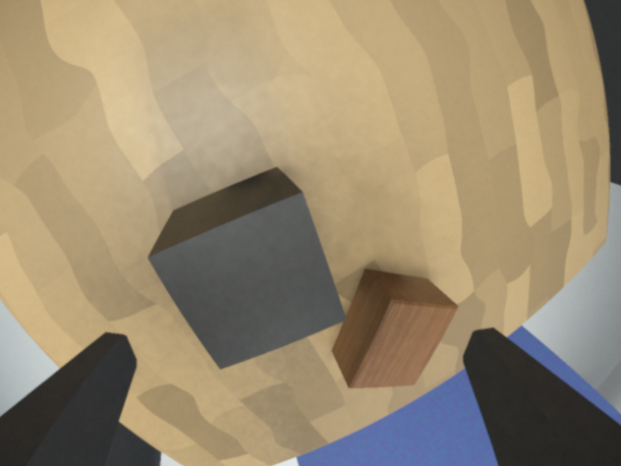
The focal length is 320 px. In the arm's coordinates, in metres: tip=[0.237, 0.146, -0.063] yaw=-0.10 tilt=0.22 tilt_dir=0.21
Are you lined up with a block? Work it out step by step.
Block: pixel (248, 268)
Spot straight below the gripper: (279, 291)
Gap right in the picture: about -0.010 m
Gap up in the picture: about 0.010 m
Picture right, in the arm's axes = (cos(yaw), sin(yaw)) = (cos(-0.10), sin(-0.10)) = (0.995, -0.100)
Picture up, in the arm's axes = (-sin(yaw), cos(yaw)) = (0.100, 0.995)
Move = gap right * picture right + gap up * picture up = -0.010 * (0.995, -0.100) + 0.010 * (0.100, 0.995) = (-0.009, 0.011) m
Goal = tip + move = (0.237, 0.146) + (-0.009, 0.011) = (0.228, 0.157) m
Length of the move = sqrt((-0.009)^2 + 0.011^2) = 0.014 m
Lined up (within 0.02 m)? 0.014 < 0.02, so yes
